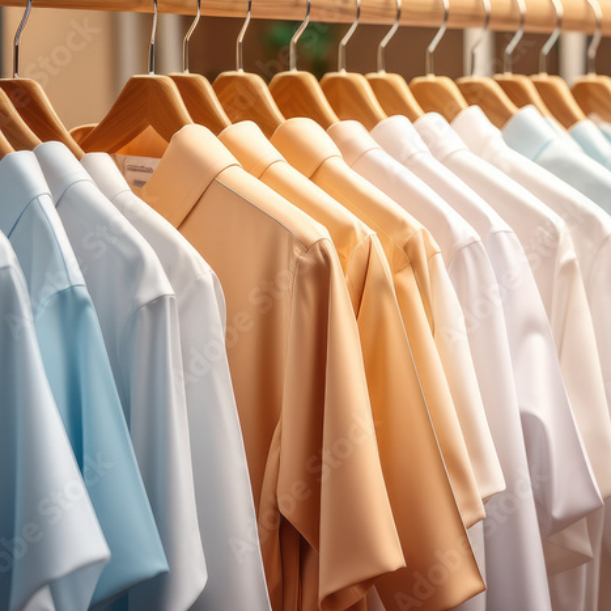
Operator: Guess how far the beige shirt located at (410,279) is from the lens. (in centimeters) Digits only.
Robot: 122.9
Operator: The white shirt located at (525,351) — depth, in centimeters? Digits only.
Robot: 130.4
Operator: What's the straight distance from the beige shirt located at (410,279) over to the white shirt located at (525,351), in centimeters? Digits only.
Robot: 12.9
